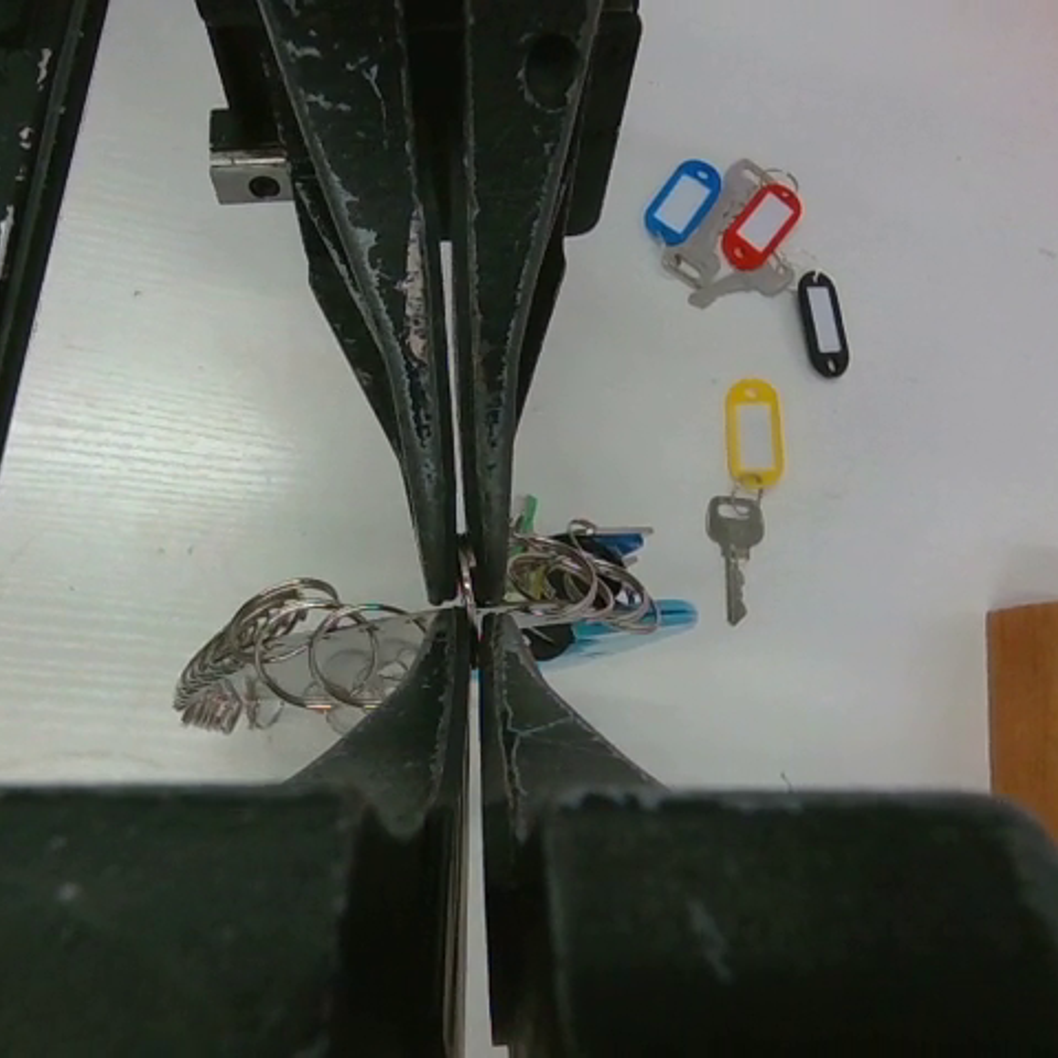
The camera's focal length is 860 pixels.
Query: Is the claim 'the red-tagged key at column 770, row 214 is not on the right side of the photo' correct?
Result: No
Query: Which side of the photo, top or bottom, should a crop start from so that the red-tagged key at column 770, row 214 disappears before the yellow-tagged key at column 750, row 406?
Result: Top
